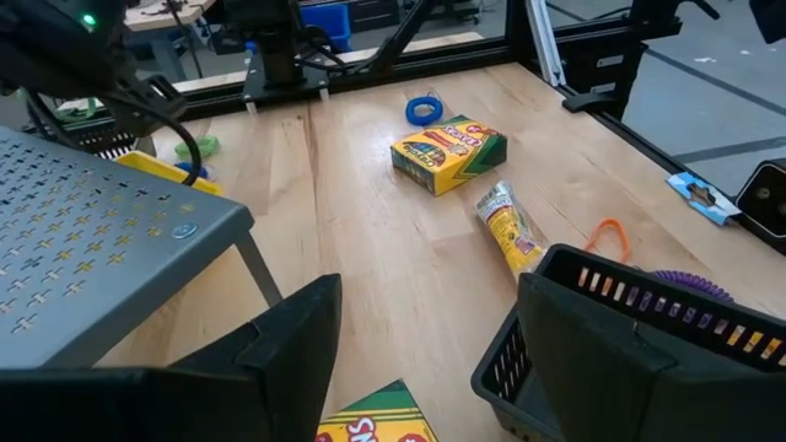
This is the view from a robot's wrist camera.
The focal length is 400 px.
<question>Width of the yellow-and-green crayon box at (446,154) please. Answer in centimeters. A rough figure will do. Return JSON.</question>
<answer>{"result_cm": 10}</answer>
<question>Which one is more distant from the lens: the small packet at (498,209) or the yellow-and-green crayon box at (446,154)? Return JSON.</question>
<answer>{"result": "yellow-and-green crayon box"}</answer>
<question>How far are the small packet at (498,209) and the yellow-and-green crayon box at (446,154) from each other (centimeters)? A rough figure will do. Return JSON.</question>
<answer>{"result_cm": 10}</answer>
